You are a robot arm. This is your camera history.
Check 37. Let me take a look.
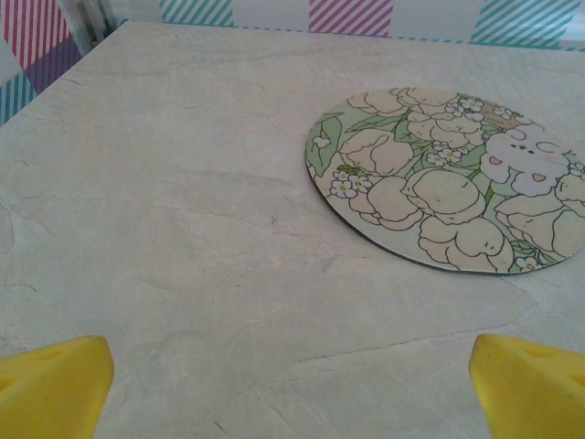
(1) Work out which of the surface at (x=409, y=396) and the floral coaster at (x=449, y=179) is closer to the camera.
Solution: The nearer one is the surface at (x=409, y=396).
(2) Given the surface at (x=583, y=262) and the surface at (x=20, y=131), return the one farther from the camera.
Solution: The surface at (x=20, y=131) is the farther one.
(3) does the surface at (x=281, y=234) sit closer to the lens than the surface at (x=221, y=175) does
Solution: yes
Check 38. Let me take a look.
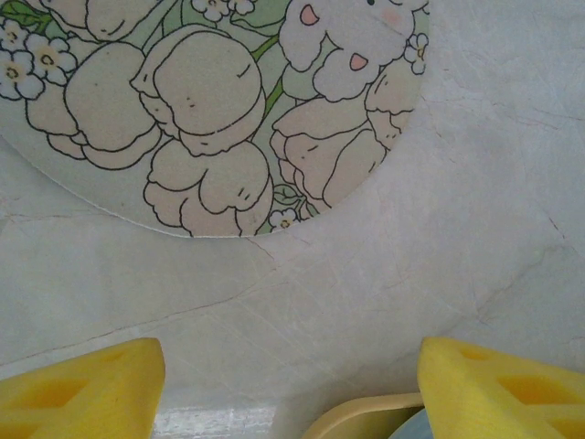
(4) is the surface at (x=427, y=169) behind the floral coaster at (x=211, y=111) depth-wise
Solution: yes
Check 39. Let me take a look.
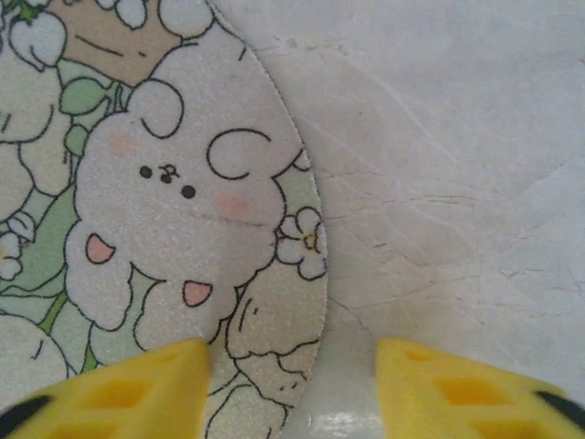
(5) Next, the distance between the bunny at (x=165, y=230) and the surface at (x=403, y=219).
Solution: They're about 0.058 metres apart.
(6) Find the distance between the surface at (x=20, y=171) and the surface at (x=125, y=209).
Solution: Approximately 0.029 metres.
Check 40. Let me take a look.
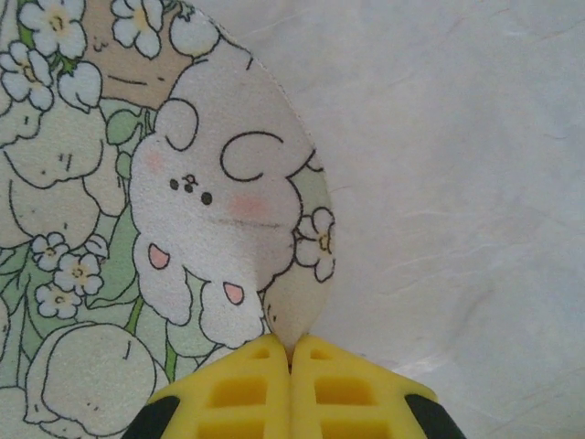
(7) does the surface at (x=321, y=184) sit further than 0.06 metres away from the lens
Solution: yes
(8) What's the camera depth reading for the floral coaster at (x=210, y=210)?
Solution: It's roughly 0.091 metres from the lens.
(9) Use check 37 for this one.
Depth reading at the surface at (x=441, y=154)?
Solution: 0.243 metres from the camera.
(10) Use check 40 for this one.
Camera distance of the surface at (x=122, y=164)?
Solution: The surface at (x=122, y=164) sits about 0.097 metres away.
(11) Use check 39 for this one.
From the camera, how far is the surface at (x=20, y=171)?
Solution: Around 0.090 metres.
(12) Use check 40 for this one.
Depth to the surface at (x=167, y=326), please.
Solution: I'd say 0.112 metres.
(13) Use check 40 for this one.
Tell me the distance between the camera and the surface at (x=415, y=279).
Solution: Roughly 0.138 metres.
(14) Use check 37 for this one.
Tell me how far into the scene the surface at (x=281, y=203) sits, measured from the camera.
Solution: About 0.215 metres from the camera.
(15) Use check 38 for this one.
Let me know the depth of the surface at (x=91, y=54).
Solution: I'd estimate 0.123 metres.
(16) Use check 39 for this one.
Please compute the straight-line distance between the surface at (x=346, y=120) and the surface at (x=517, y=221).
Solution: Best guess: 0.047 metres.
